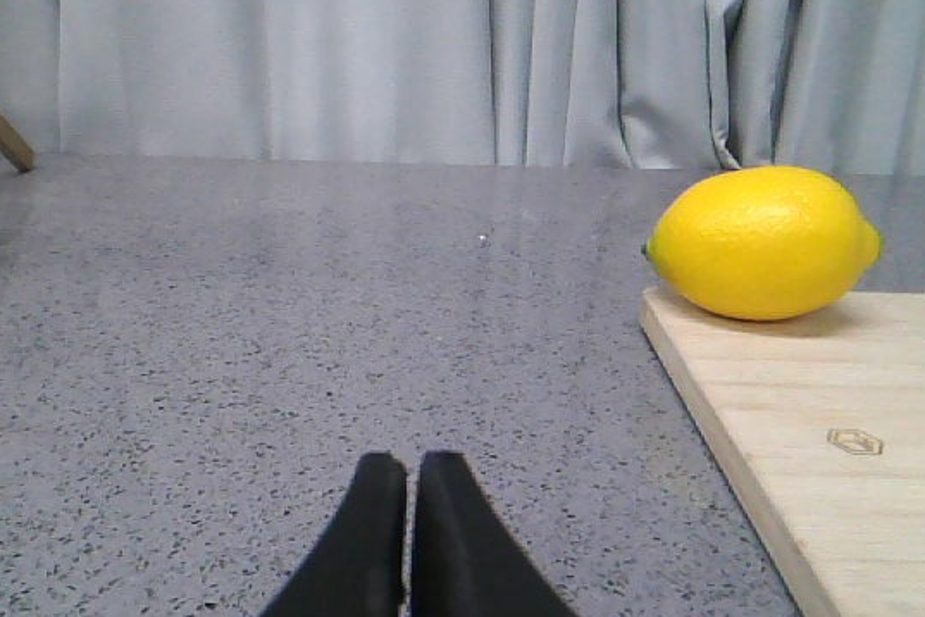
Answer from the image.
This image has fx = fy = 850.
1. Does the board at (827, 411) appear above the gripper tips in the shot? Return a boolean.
True.
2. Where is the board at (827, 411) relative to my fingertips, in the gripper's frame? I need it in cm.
Right by 15.0 cm, then down by 8.1 cm, then forward by 16.8 cm.
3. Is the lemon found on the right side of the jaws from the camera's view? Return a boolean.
True
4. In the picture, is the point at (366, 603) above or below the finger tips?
Below.
